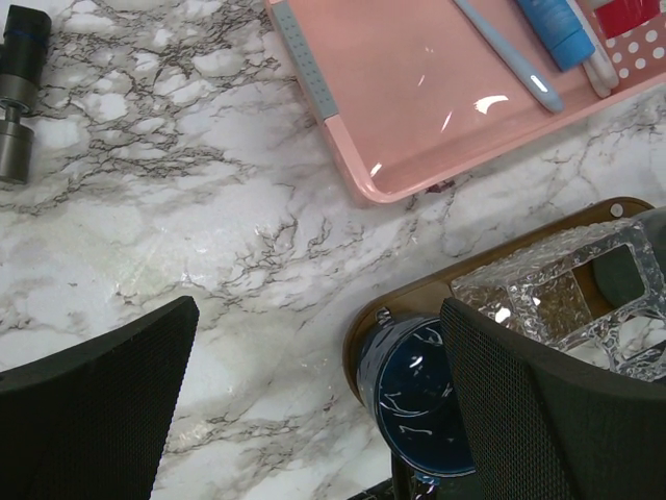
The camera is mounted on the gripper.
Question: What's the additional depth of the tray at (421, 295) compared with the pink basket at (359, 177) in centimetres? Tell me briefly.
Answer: The range offset of the tray at (421, 295) beyond the pink basket at (359, 177) is 6.1 centimetres.

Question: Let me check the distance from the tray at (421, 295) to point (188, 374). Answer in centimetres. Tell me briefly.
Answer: Point (188, 374) lies at a distance from the tray at (421, 295) of about 19.0 centimetres.

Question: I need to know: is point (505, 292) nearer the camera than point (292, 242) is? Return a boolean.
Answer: true

